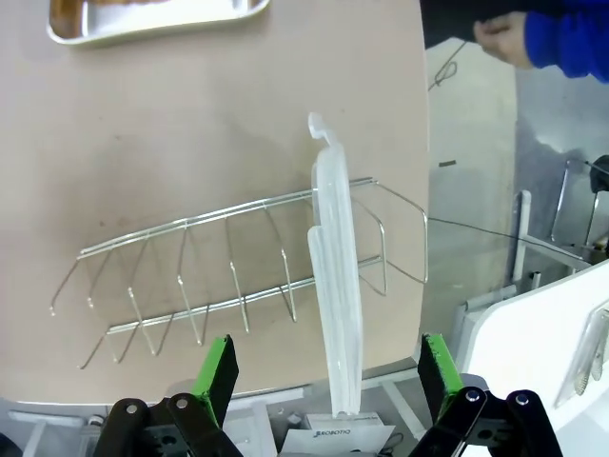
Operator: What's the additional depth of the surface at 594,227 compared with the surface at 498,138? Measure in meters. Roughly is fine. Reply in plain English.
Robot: 0.4 metres more distance.
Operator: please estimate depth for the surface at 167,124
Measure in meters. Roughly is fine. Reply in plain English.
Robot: Looks like 0.3 metres.
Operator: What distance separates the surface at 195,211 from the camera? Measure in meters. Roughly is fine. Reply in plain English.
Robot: 0.3 metres.
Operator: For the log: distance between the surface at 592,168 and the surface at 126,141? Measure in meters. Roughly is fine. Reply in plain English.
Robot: approx 2.1 metres
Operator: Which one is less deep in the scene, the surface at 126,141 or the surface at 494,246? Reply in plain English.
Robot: The surface at 126,141 is nearer the lens.
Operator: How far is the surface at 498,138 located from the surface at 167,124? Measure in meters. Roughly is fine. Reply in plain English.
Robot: About 1.5 metres.
